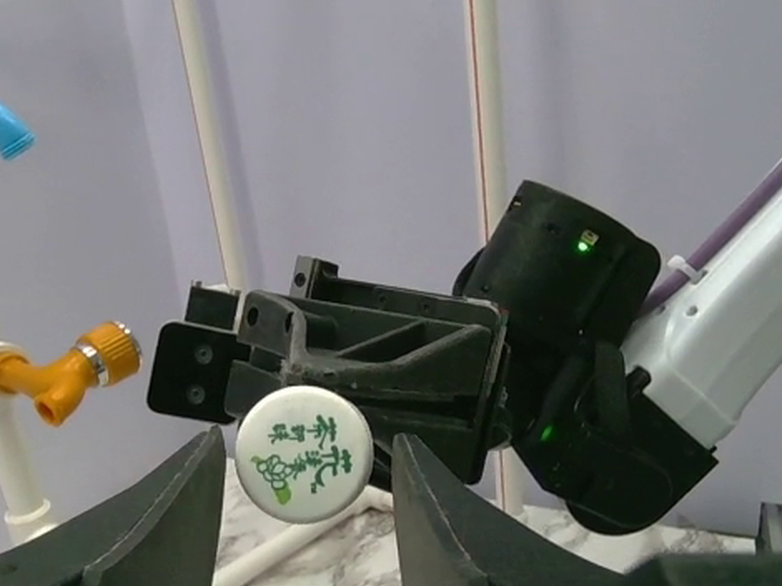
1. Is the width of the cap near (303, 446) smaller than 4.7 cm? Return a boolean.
true
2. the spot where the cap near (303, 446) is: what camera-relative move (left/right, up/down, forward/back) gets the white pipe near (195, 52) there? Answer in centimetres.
right by 16.3, down by 39.5, back by 63.9
